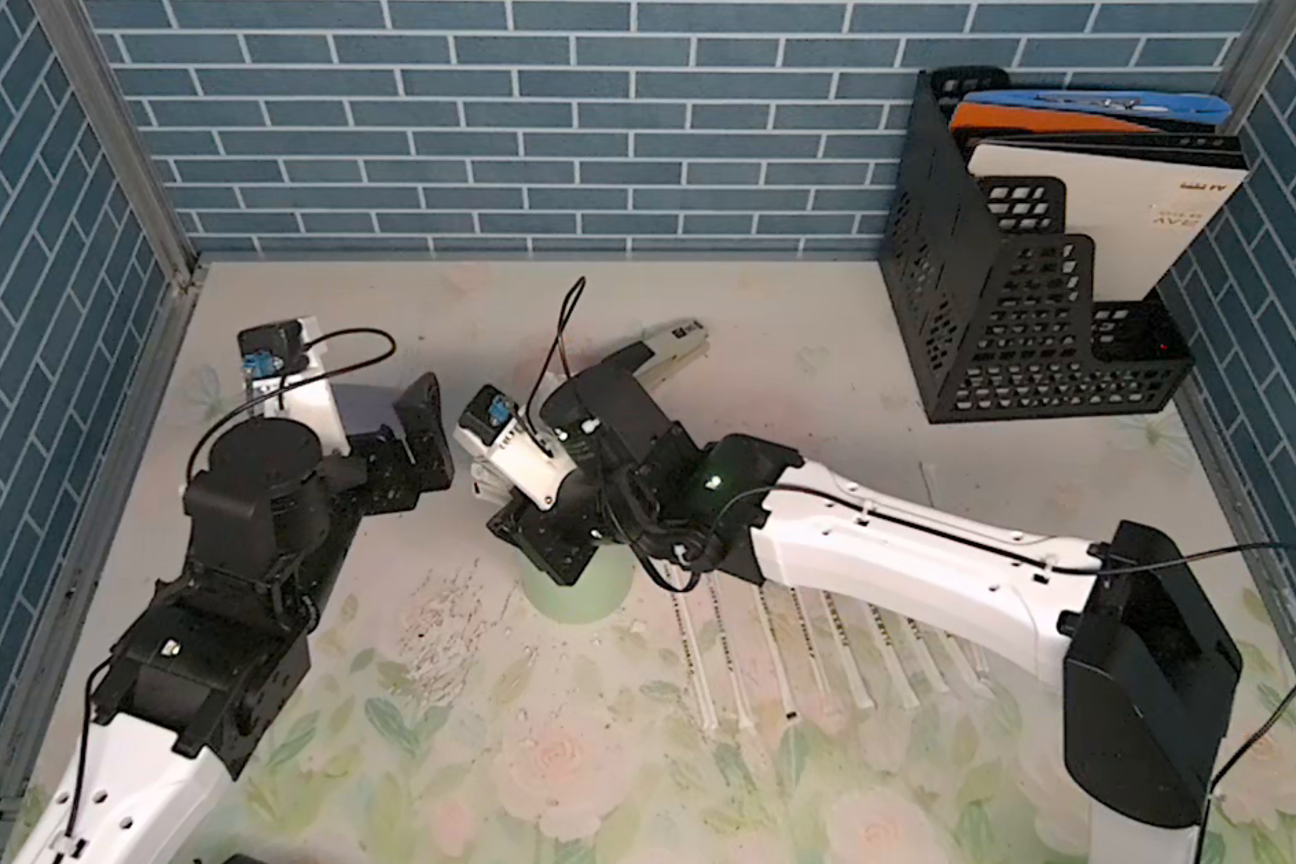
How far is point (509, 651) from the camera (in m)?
0.92
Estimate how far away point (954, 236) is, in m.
0.97
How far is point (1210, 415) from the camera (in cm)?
115.4
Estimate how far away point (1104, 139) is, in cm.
94.4
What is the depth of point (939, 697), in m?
0.89
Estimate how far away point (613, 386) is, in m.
0.63
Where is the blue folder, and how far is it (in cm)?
(1148, 107), 96.5 cm
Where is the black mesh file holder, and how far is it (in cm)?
(995, 311), 94.1 cm
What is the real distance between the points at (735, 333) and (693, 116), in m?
0.25
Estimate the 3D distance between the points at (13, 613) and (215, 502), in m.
0.59
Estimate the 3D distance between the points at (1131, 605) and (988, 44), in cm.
69.9
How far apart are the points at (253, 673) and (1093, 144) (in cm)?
82.6
